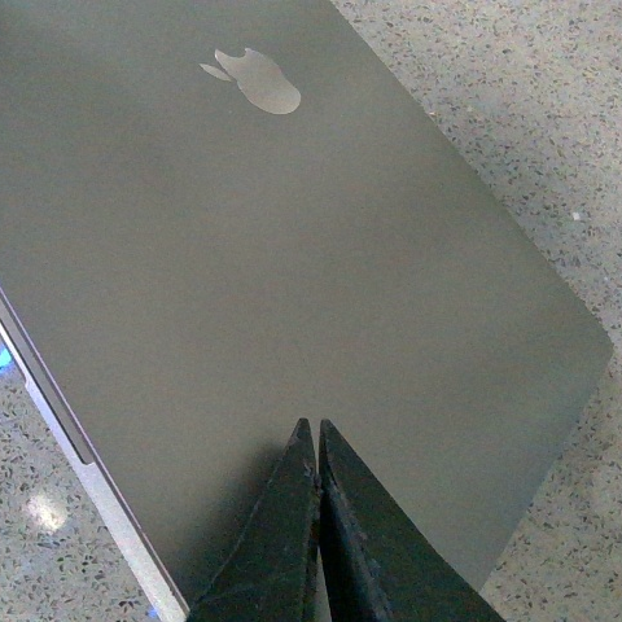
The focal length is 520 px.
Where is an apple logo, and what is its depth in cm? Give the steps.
Position in the image: (276, 87)
Edges: (216, 49), (297, 106)
Size in the image = sqrt((297 - 216)^2 + (106 - 49)^2) = 99 px
True size: about 2.9 cm
Depth = focal length * true size / size in the image = 520 * 2.9 / 99 = 15.2 cm
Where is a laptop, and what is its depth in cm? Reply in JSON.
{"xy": [215, 232], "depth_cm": 12.0}
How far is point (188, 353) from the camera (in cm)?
10.4
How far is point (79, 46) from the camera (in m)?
0.127
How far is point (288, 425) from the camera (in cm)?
10.8
